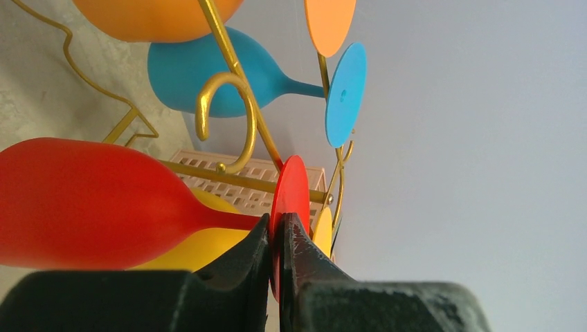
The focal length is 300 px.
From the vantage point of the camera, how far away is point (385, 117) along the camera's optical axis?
42.7 centimetres

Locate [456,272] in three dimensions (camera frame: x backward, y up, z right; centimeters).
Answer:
(-56.4, -19.9, 30.3)

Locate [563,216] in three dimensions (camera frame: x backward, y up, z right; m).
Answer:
(-0.423, -0.068, 0.382)

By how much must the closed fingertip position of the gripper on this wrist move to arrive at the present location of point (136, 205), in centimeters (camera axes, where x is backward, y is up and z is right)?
(-0.2, 0.7, -7.5)

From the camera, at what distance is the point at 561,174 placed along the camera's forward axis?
1.283ft

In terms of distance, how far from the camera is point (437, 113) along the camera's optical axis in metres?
0.399

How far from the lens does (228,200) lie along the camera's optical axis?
442mm

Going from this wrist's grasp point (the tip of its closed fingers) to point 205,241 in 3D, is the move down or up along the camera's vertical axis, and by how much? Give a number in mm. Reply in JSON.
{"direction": "down", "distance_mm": 30}

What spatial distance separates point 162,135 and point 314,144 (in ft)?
0.847

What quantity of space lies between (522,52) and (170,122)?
20.08 inches

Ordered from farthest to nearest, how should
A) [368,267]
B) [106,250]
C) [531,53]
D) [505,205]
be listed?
1. [368,267]
2. [505,205]
3. [531,53]
4. [106,250]

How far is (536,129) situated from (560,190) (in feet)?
0.343

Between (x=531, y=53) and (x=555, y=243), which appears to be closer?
(x=531, y=53)

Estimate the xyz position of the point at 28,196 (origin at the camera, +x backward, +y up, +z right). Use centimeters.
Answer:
(-15.2, -1.4, -13.9)

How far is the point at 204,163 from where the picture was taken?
511 mm

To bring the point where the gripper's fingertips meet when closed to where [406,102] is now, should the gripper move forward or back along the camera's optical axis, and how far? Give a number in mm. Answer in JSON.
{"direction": "forward", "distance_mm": 256}

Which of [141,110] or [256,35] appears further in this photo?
[141,110]

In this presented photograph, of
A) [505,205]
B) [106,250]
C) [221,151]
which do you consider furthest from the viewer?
[221,151]

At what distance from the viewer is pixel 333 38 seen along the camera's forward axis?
0.173m

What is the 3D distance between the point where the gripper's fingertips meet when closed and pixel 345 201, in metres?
0.418

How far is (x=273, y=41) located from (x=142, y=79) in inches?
8.29

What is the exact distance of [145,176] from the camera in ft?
0.521

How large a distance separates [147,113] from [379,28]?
364mm

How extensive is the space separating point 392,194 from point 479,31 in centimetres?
26.8

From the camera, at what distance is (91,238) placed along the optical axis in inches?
5.81

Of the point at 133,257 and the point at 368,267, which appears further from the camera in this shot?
the point at 368,267

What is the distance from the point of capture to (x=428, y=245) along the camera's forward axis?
0.547 meters
